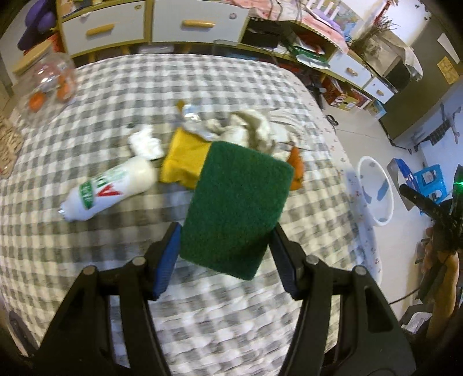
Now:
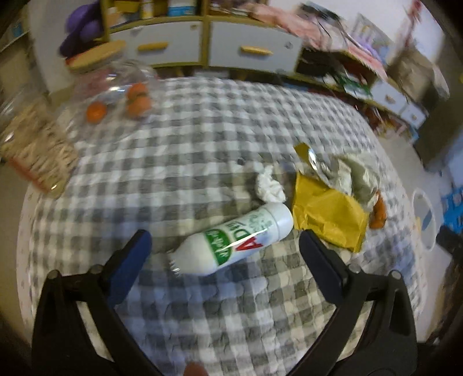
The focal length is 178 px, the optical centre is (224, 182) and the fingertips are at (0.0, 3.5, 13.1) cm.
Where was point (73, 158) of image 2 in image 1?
[18, 142]
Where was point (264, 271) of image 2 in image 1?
[136, 221]
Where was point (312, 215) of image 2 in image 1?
[189, 170]
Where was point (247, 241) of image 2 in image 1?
[106, 188]
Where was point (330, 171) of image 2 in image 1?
[222, 127]
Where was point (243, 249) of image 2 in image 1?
[102, 195]
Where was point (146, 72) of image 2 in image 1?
[62, 64]
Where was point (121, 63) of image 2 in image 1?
[46, 60]
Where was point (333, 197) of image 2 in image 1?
[206, 150]
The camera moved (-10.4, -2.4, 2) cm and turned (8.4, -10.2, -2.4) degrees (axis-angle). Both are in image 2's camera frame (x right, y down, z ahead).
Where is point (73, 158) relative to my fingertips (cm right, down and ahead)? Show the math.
In image 1: (18, 142)
Lens distortion: too large to triangulate
Depth by eye ≈ 18.5 cm
Right of the camera ≈ -21.5 cm
Down from the camera ≈ -3.3 cm
Offset = (right, down, depth) - fingertips = (-21.5, -3.3, 18.5) - (0.0, 3.5, 13.1) = (-21.5, -6.8, 5.4) cm
Between the fingers? no
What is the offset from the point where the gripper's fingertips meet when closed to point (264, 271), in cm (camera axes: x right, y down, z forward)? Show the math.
In image 1: (136, 221)
Lens distortion: too large to triangulate
Depth by eye ≈ 15.7 cm
Right of the camera ≈ 3.9 cm
Down from the camera ≈ 8.8 cm
Offset = (right, down, depth) - fingertips = (3.9, 8.8, 15.7) - (0.0, 3.5, 13.1) = (3.9, 5.3, 2.6) cm
Between the fingers? no
